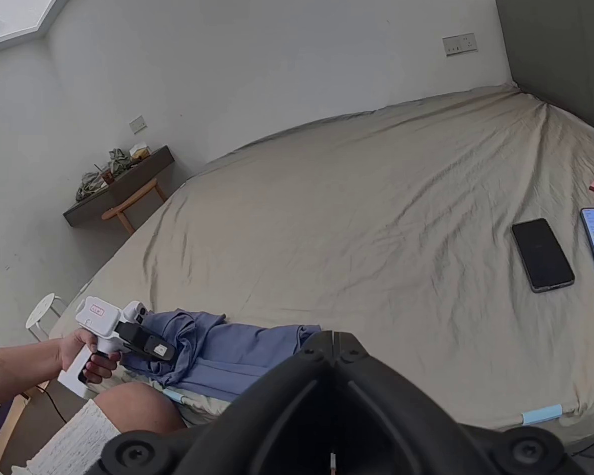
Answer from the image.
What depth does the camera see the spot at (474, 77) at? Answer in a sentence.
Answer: Along the camera's viewing axis, the spot at (474, 77) is 1.12m out.
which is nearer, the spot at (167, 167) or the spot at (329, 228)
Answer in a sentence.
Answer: Comparing how far the spot at (167, 167) and the spot at (329, 228) are from the camera, the nearer is the spot at (329, 228).
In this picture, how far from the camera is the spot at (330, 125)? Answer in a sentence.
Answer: From the viewpoint of this photo, the spot at (330, 125) is 1.44m away.
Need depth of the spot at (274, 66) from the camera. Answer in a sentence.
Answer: From where the picture was taken, the spot at (274, 66) is about 1.40m away.
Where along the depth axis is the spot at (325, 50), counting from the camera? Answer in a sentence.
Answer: Along the camera's viewing axis, the spot at (325, 50) is 1.28m out.
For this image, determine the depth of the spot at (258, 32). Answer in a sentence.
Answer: As far as I can tell, the spot at (258, 32) is 1.29m from the camera.
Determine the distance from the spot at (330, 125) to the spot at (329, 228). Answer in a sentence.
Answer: Measured point to point, the spot at (330, 125) and the spot at (329, 228) are 0.96m apart.
